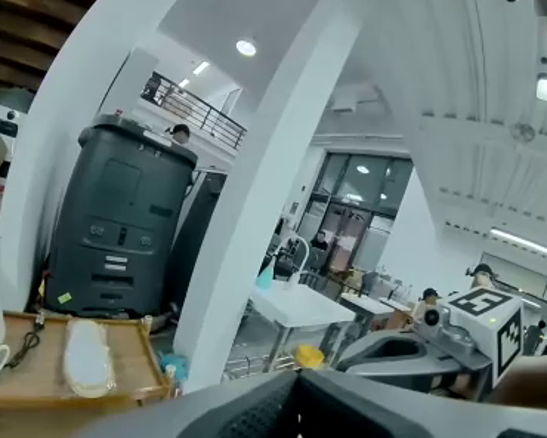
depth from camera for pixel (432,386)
Its depth is about 12.2 cm.
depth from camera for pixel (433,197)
Its depth is about 349.2 cm.
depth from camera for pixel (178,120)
Its depth is about 560.0 cm.
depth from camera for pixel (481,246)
Its depth is about 378.5 cm.
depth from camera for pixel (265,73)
Its depth is about 532.4 cm.
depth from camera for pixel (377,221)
Its depth is about 594.1 cm.
